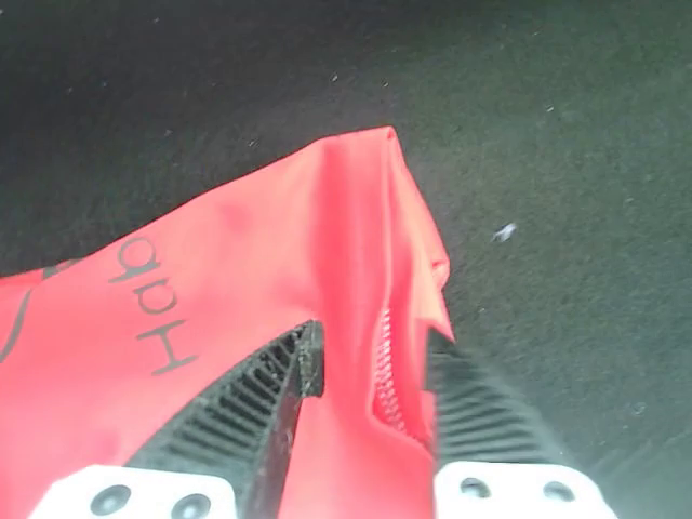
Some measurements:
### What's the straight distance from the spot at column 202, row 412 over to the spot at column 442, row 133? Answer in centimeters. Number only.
15.8

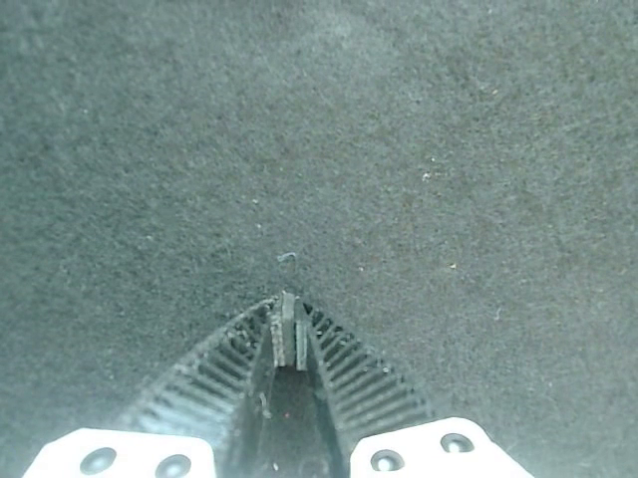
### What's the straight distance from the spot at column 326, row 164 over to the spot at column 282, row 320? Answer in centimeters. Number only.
4.4

